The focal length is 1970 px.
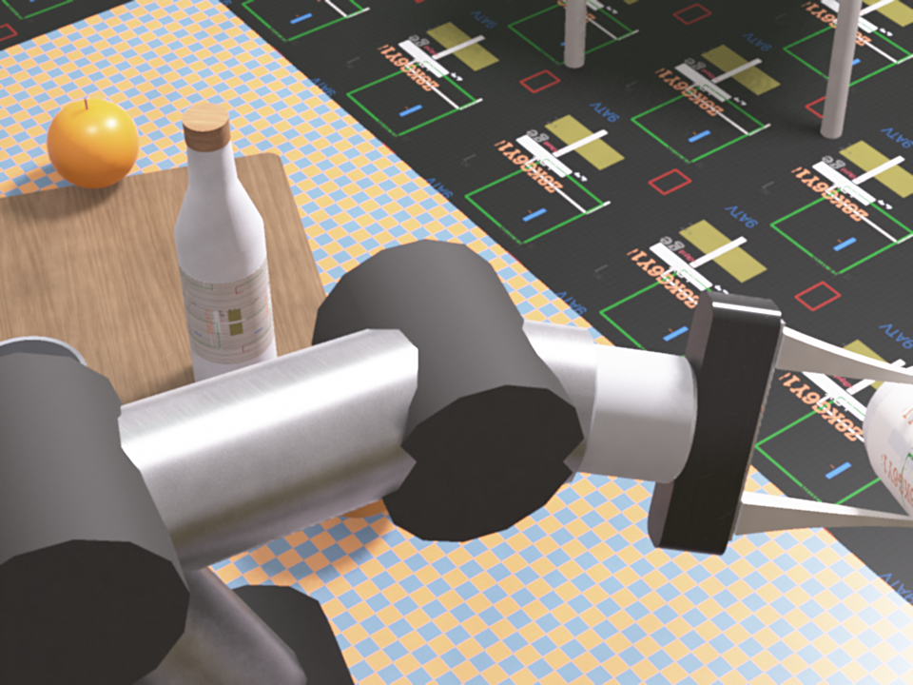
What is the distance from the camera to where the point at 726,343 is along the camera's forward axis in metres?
1.013

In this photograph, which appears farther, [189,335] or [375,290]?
[189,335]

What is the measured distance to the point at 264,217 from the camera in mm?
1554

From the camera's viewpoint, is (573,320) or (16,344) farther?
(573,320)

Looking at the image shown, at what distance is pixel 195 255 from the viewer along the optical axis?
1310mm

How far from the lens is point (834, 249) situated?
8.175 ft

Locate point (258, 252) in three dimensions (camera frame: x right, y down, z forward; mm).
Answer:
(-133, -60, 1326)

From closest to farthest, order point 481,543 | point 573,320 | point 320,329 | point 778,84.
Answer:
point 320,329 < point 481,543 < point 573,320 < point 778,84

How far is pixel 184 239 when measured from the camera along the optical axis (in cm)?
131.2

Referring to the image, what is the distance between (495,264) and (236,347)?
0.242m

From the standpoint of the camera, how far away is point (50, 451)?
826 mm

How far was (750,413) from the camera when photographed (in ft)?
3.370

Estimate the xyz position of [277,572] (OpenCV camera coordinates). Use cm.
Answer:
(-11.7, 15.0, 128.9)

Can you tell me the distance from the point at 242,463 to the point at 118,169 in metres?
0.714

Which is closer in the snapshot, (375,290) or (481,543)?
(375,290)

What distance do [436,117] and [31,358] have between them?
1.867 m

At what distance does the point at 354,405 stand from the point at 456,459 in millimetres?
67

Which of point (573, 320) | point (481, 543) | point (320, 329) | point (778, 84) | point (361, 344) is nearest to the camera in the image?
point (361, 344)

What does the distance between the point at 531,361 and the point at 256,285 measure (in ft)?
1.336

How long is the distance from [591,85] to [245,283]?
1496 mm

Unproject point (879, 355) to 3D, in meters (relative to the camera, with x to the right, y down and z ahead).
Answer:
(0.504, 0.015, 2.350)

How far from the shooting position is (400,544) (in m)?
1.305

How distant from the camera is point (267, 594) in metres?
1.026
